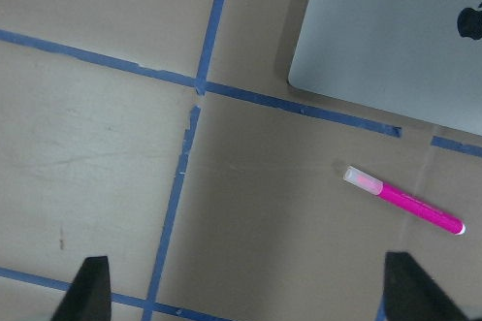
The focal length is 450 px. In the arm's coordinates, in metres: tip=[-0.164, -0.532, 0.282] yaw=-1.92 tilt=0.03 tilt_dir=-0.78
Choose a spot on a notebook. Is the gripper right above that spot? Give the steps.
Notebook: pixel (407, 35)
Spot straight below the gripper: (220, 134)
Offset right in the image ≈ 0.179 m
Offset up in the image ≈ 0.093 m
Image right, in the arm's axes = (cos(yaw), sin(yaw)) = (cos(-1.92), sin(-1.92)) = (-0.342, -0.940)
Image up, in the arm's axes = (-sin(yaw), cos(yaw)) = (0.940, -0.342)
Move = offset right * image right + offset up * image up = 0.179 * (-0.342, -0.940) + 0.093 * (0.940, -0.342) = (0.026, -0.200) m
New position = tip + move = (-0.164, -0.532) + (0.026, -0.200) = (-0.138, -0.732) m
Distance to move = sqrt(0.026^2 + (-0.200)^2) = 0.202 m
Lined up (within 0.02 m)? 0.202 >= 0.02, so no
